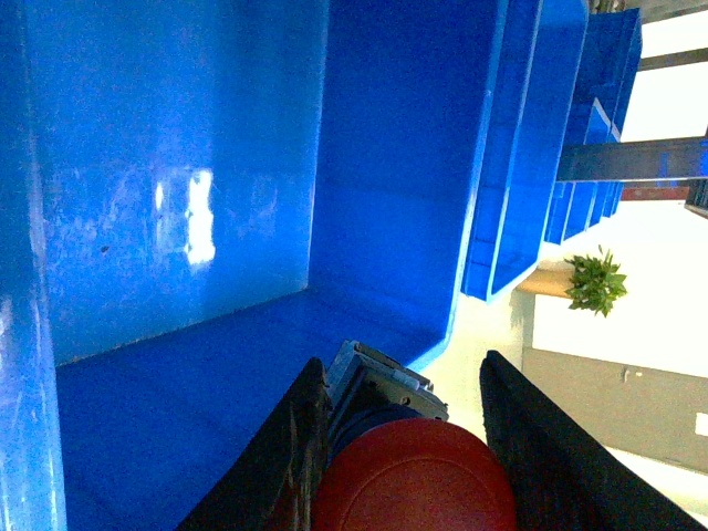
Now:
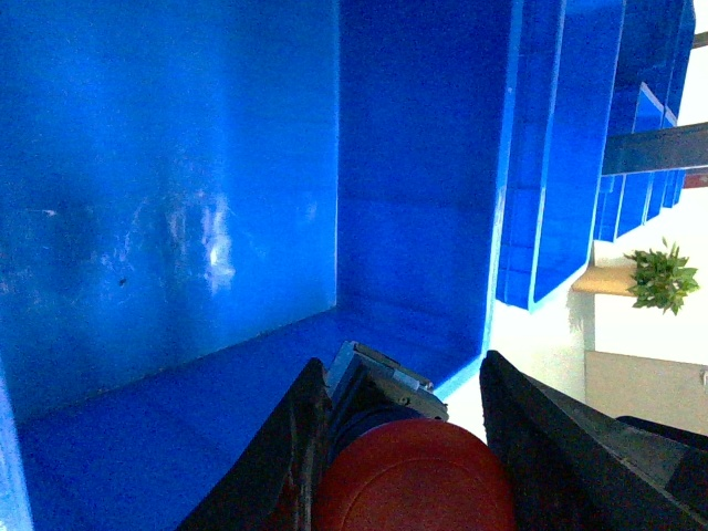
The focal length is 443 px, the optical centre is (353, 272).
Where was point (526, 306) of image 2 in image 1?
[484, 298]
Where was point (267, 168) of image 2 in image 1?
[251, 148]
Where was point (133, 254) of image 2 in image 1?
[117, 222]
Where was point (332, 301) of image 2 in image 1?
[305, 282]
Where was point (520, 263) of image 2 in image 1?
[481, 257]
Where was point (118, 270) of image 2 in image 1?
[101, 237]
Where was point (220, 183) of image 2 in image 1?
[206, 158]
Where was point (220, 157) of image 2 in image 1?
[207, 132]
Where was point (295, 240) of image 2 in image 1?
[273, 221]
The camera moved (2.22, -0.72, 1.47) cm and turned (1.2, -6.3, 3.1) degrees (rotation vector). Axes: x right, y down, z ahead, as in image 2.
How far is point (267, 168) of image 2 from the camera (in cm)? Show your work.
Match in image 1: (251, 148)
Lens distortion: small
Without the rotation = (251, 148) rotated by (-1.2, 6.3, -3.1) degrees = (296, 165)
Disparity in x = 296 - 267 = 29 px
Pixels from centre = 296 - 353 = -57 px
Depth = (focal length * move right - pixels from centre * move ahead) / disparity = (443 * 2.22 - (-57) * 1.47) / 29 = (983.46 - (-83.79)) / 29 = 1067.25 / 29 = 36.8 cm
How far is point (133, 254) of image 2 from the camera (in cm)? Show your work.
Match in image 1: (117, 222)
Lens distortion: small
Without the rotation = (117, 222) rotated by (-1.2, 6.3, -3.1) degrees = (175, 245)
Disparity in x = 175 - 133 = 42 px
Pixels from centre = 175 - 353 = -178 px
Depth = (focal length * move right - pixels from centre * move ahead) / disparity = (443 * 2.22 - (-178) * 1.47) / 42 = (983.46 - (-261.66)) / 42 = 1245.12 / 42 = 29.6 cm
